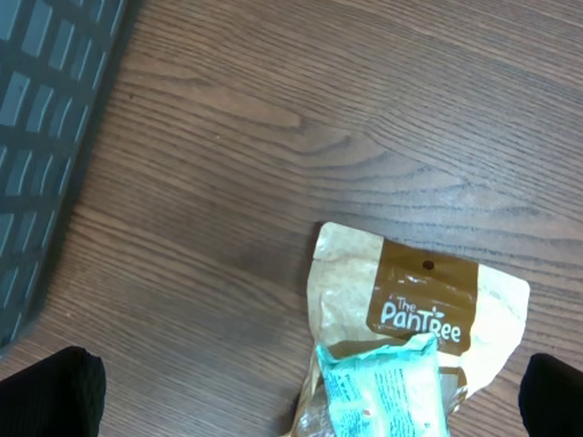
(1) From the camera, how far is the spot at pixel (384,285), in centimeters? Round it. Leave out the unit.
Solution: 28
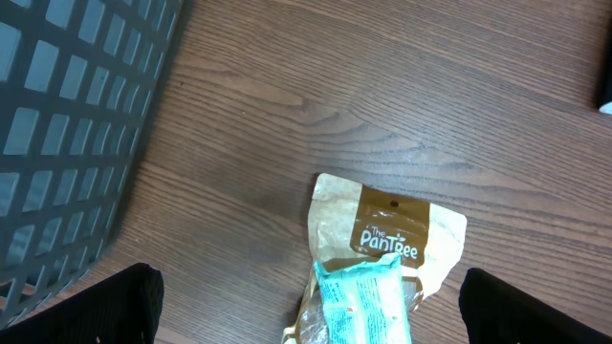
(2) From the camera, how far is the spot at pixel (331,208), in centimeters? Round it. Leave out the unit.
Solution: 29
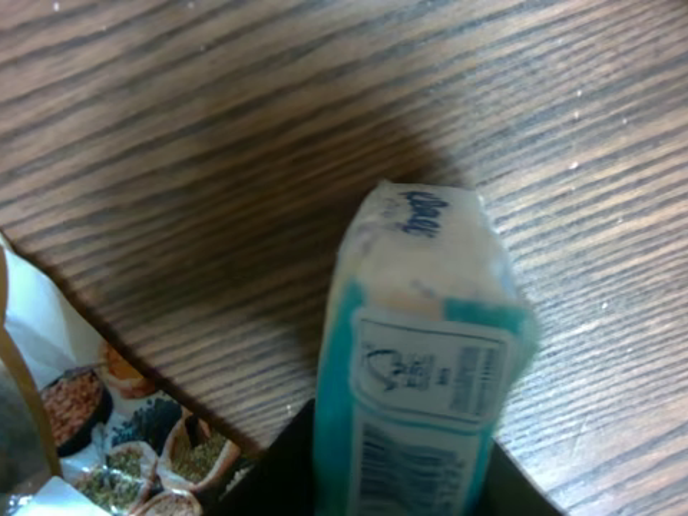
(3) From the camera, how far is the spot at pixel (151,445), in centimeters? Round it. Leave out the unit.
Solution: 11
